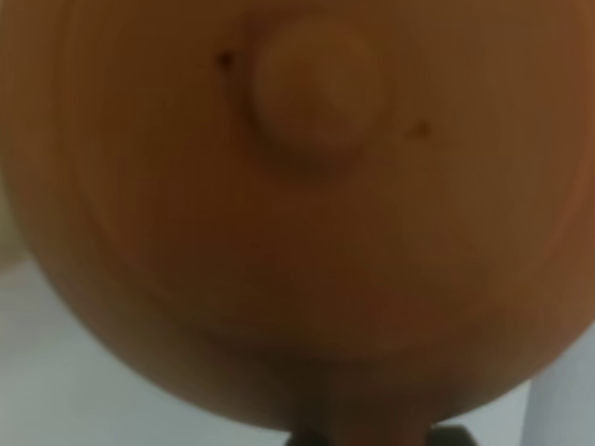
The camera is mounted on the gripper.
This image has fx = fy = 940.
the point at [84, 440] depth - 251 millimeters
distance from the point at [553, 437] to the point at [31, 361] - 310 millimeters
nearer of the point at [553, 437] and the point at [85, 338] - the point at [85, 338]
